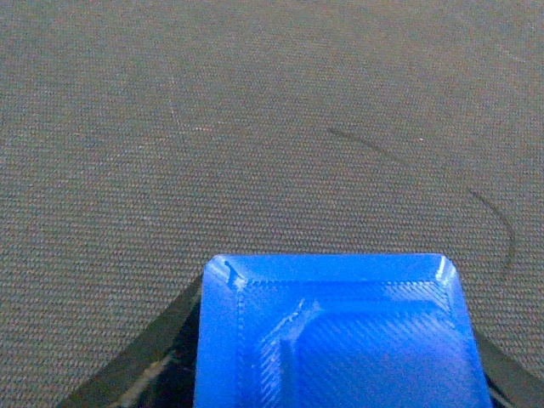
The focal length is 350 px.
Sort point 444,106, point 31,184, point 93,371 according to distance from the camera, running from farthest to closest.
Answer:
point 444,106 > point 31,184 > point 93,371

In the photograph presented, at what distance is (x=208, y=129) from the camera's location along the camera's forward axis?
0.15 metres

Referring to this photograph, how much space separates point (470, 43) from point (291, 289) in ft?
0.68

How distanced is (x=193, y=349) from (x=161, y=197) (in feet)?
0.26

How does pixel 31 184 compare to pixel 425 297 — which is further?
pixel 31 184

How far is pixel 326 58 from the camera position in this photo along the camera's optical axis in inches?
7.12

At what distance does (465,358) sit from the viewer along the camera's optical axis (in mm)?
60

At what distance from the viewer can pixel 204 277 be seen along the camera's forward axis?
2.64 inches

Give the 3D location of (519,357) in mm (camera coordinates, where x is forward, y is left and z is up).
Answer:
(112, -78, -47)

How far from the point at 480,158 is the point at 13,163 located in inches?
7.75

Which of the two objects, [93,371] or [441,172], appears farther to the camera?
[441,172]

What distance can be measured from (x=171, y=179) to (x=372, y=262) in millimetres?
97

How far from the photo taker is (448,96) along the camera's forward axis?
0.17 m

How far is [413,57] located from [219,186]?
0.13 metres

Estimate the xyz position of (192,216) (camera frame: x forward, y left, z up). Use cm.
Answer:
(13.2, 3.4, -0.1)

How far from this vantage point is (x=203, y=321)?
6.2 centimetres

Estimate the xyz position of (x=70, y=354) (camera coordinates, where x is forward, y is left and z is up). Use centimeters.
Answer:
(10.5, 6.4, -4.4)

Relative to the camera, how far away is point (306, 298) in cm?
6.1

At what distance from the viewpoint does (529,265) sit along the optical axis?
128 mm

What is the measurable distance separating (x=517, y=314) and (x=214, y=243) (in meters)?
0.11

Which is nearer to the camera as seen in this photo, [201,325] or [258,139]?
[201,325]

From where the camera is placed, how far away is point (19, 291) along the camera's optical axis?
11.2 cm

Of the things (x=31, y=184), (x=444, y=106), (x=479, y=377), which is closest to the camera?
(x=479, y=377)
